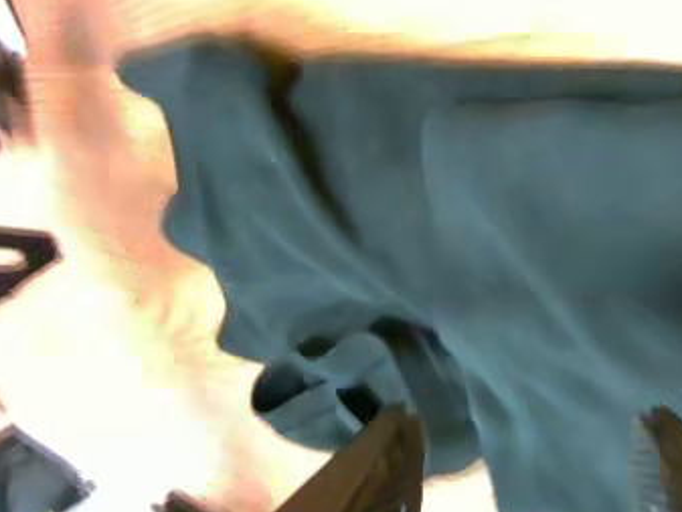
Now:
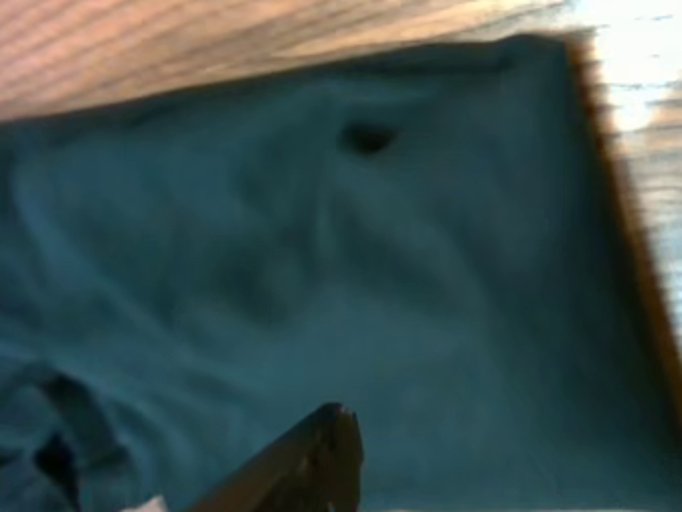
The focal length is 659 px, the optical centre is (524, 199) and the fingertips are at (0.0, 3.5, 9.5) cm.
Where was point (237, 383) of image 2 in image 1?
[622, 397]
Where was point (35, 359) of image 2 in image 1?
[368, 301]
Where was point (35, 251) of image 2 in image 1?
[427, 212]
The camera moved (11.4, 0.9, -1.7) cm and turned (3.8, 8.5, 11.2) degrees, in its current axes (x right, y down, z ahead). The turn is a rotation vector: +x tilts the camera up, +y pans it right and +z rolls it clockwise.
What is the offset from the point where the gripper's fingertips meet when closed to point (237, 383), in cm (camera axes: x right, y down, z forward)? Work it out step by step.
In image 1: (622, 397)
Lens distortion: small
With the camera's turn undone = (622, 397) rotated by (-3.8, -8.5, -11.2) degrees = (566, 428)
Disparity in x = 566 − 237 = 329 px
Pixels from centre = 566 − 524 = 42 px
Depth = (focal length × move right − pixels from centre × move ahead) / disparity = (659 × 11.4 − 42 × (-1.7)) / 329 = (7512.6 − (-71.4)) / 329 = 7584 / 329 = 23.1 cm
Right of the camera = (x − centre x) × depth / focal length = (237 − 524) × 23.1 / 659 = -10.1 cm
Down from the camera = (y − centre y) × depth / focal length = (383 − 199) × 23.1 / 659 = 6.4 cm
Offset = (right, down, depth) − fingertips = (-10.1, 6.4, 23.1) − (0.0, 3.5, 9.5) = (-10.1, 2.9, 13.6) cm
Between the fingers? no
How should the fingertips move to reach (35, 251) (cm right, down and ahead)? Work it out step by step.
In image 1: (427, 212)
Lens distortion: small
With the camera's turn undone = (427, 212) rotated by (-3.8, -8.5, -11.2) degrees = (333, 286)
Disparity in x = 333 − 35 = 298 px
Pixels from centre = 333 − 524 = -191 px
Depth = (focal length × move right − pixels from centre × move ahead) / disparity = (659 × 11.4 − (-191) × (-1.7)) / 298 = (7512.6 − 324.7) / 298 = 7187.9 / 298 = 24.1 cm
Right of the camera ≈ -18.1 cm
Down from the camera ≈ 2.0 cm
Offset = (right, down, depth) − fingertips = (-18.1, 2.0, 24.1) − (0.0, 3.5, 9.5) = (-18.1, -1.5, 14.6) cm
Between the fingers? no
